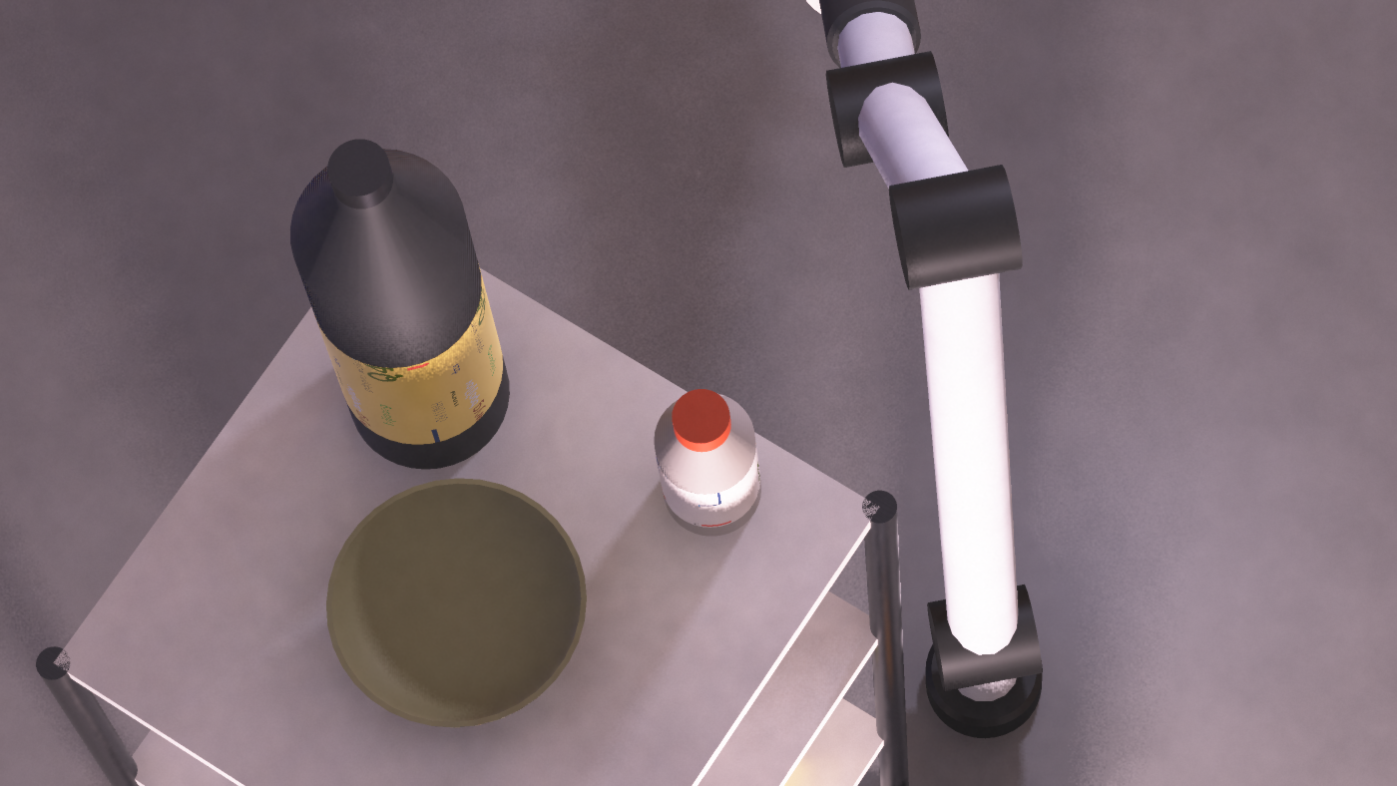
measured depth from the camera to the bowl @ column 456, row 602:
2.44 meters.
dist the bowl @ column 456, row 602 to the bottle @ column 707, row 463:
0.17 meters.
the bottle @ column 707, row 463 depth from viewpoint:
2.37 meters.
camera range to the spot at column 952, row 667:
2.96 meters.
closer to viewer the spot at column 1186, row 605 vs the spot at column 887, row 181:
The spot at column 887, row 181.
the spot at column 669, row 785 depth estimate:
2.41 meters.
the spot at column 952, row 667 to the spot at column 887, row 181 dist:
0.44 meters.
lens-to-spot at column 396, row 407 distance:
2.39 meters.
